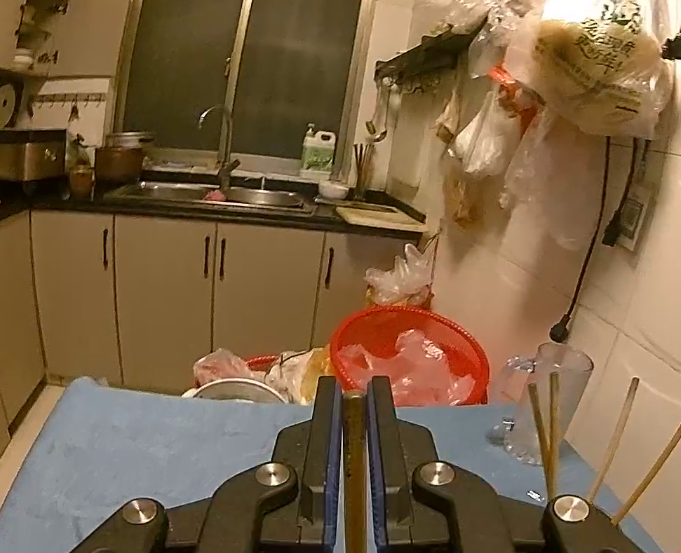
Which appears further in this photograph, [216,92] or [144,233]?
[216,92]

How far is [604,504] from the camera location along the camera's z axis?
15.99 inches

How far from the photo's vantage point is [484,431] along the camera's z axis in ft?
1.813

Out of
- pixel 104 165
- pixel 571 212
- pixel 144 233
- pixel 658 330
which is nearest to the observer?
pixel 658 330

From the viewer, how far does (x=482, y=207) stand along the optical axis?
1072 mm

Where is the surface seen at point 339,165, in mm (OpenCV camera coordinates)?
(-5, -513, 1957)

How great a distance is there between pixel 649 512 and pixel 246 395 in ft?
2.623

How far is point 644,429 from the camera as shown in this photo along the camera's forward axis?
501mm

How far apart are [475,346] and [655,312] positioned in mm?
430

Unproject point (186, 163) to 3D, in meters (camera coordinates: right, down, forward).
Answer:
(-0.718, -0.522, 1.865)

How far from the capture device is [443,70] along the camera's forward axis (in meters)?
1.313

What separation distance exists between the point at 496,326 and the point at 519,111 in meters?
0.500

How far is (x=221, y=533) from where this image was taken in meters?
0.062

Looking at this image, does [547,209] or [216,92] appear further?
[216,92]

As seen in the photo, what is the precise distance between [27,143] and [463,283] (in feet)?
4.804

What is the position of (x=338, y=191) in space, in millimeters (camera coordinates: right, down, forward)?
(-10, -350, 1759)

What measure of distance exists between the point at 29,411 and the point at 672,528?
1903 millimetres

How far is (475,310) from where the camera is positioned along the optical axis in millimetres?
1082

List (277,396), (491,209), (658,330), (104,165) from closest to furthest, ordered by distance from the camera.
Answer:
(658,330) < (277,396) < (491,209) < (104,165)

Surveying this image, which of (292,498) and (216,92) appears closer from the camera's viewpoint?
(292,498)

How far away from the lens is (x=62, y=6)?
1.397m

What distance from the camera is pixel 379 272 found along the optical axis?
135.3cm

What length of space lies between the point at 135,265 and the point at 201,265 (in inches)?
9.39
